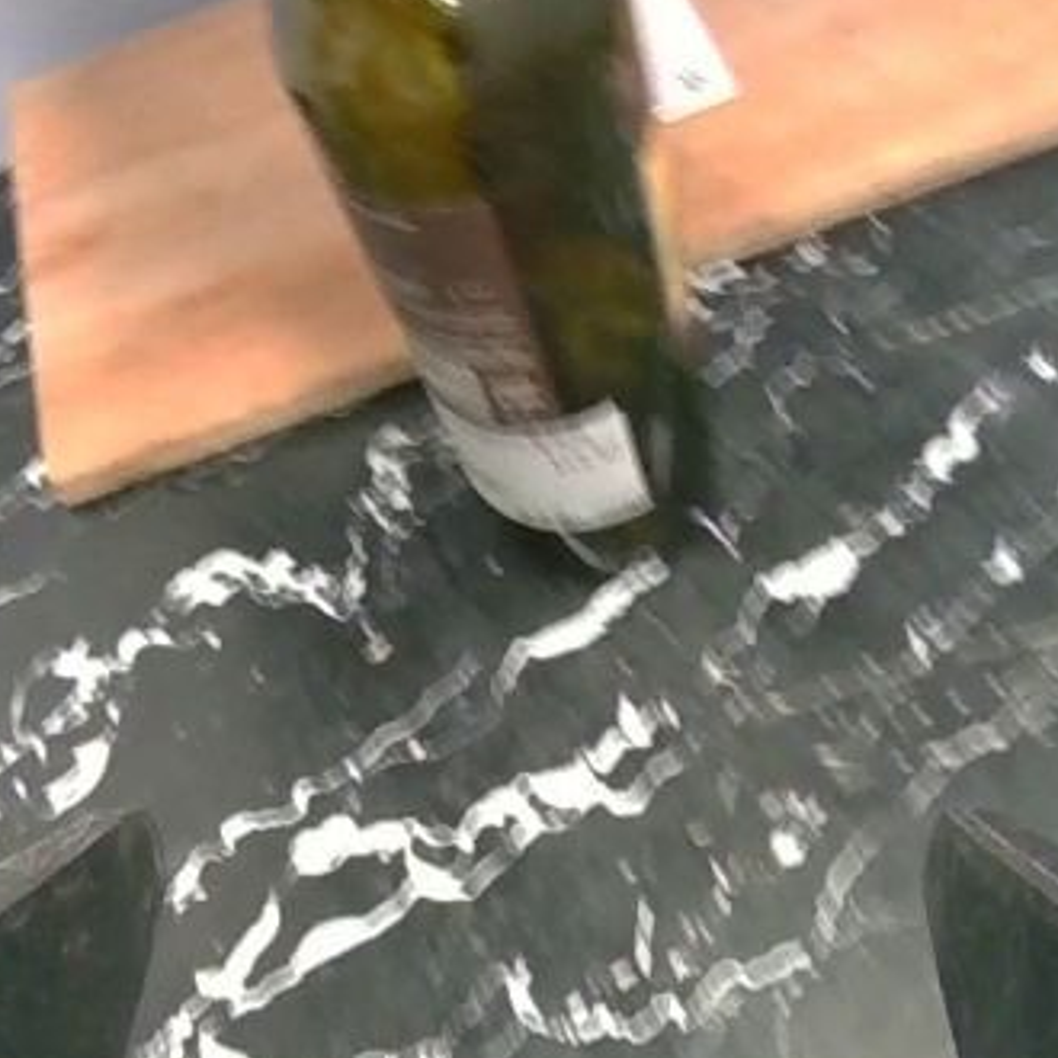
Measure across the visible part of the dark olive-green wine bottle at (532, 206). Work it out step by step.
Actual size ≈ 6.8 cm
Edge pixels: (359, 243), (664, 179)
Size in the image = sqrt((664 - 359)^2 + (243 - 179)^2) = 312 px
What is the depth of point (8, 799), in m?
0.432
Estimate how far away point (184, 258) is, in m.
0.509
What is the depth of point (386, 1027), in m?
0.372
